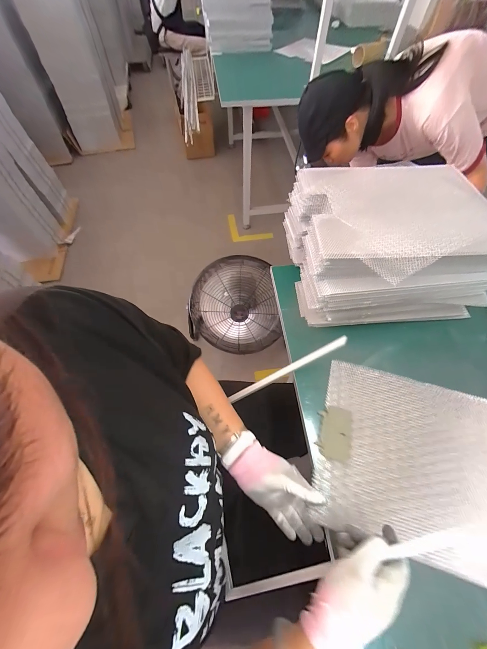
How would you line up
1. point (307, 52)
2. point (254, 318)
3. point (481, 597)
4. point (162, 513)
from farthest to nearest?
point (307, 52) → point (254, 318) → point (481, 597) → point (162, 513)

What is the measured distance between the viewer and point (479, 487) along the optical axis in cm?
43.1

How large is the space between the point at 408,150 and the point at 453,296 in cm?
64.5

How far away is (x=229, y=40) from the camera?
1332 mm

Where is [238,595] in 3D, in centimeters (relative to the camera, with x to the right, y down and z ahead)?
(-0.7, 39.2, 37.5)

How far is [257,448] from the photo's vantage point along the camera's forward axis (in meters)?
0.415

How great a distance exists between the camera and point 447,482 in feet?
1.414

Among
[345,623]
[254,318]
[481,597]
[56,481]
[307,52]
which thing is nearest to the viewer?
[56,481]

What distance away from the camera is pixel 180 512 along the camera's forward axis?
0.263 meters

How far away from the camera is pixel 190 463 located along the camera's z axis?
28.1 centimetres

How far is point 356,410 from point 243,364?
757 millimetres

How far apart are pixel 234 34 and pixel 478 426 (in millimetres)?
1891

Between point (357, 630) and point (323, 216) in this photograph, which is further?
point (323, 216)

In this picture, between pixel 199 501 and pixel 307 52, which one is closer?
pixel 199 501

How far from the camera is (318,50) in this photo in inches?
41.09

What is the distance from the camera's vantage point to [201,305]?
1112 millimetres

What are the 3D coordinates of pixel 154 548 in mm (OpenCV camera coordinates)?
(-78, 197, 229)

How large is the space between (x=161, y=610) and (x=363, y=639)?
0.237 meters

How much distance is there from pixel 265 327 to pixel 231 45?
1.507 m

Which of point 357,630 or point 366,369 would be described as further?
point 366,369

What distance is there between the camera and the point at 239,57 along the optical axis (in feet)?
4.687

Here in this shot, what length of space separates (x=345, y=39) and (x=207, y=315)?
1857 millimetres

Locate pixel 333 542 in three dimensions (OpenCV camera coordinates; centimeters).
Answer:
(13.1, 32.0, 38.1)
